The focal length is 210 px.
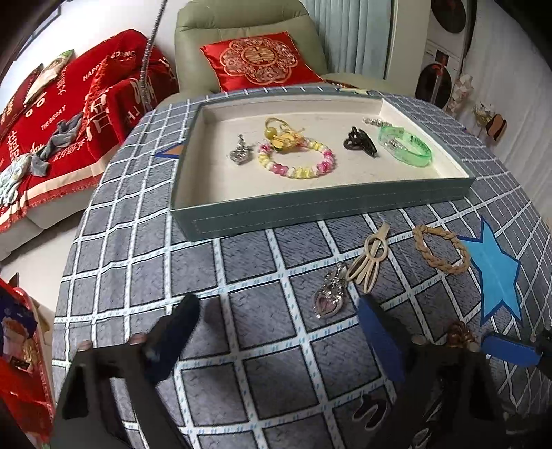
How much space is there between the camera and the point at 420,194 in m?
0.155

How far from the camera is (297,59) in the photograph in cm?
67.4

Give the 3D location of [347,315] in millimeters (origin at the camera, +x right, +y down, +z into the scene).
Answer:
(42, 48, 118)

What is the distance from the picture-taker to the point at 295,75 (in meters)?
0.665

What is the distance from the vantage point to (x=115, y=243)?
0.152 meters

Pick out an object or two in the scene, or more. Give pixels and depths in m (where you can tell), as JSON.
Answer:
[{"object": "red-covered sofa", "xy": [69, 114]}, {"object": "silver charm", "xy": [238, 152], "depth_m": 0.198}, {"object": "green bangle", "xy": [407, 145]}, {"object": "yellow hair tie", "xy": [281, 133]}, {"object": "red cushion", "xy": [259, 60], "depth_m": 0.625}, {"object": "silver heart pendant", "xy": [329, 292], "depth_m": 0.127}]

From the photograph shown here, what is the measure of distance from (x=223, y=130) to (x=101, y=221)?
185 millimetres

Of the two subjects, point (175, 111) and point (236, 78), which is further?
point (236, 78)

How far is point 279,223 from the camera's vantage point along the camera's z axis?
0.499 ft

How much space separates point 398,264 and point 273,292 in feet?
0.302

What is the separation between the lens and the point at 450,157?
182mm

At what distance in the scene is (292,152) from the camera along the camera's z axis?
205mm

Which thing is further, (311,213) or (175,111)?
(175,111)

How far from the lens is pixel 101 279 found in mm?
132

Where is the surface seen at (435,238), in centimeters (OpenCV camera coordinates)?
(13.6, 0.2, 14.9)

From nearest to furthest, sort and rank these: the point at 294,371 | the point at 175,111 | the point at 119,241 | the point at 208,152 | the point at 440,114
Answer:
1. the point at 294,371
2. the point at 119,241
3. the point at 208,152
4. the point at 175,111
5. the point at 440,114

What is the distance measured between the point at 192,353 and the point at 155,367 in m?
0.049

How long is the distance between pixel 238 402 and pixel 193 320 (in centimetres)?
5.3
